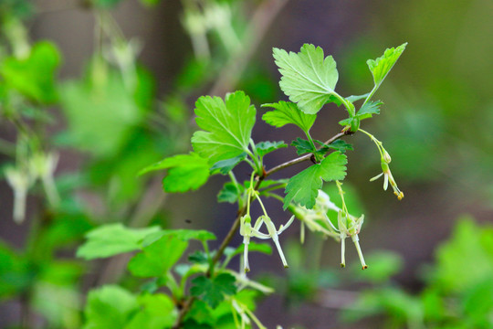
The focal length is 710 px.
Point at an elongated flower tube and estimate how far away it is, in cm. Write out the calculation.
Location: (388, 179)
Endpoints: (381, 161), (401, 199)
Span in the image = √((401 − 381)² + (199 − 161)²) = 43 px
Physical span ≈ 1.2 cm
Distance from the camera = focal length × physical span ÷ span in the image = 710 × 1.2 ÷ 43 = 19.8 cm
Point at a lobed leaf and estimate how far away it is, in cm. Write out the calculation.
Location: (112, 240)
Endpoints: (77, 250), (159, 228)
Span in the image = √((159 − 77)² + (250 − 228)²) = 85 px
Physical span ≈ 3.0 cm
Distance from the camera = focal length × physical span ÷ span in the image = 710 × 3.0 ÷ 85 = 25.1 cm
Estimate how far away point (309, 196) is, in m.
0.197
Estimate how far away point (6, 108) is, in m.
0.347
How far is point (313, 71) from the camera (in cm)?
20.7
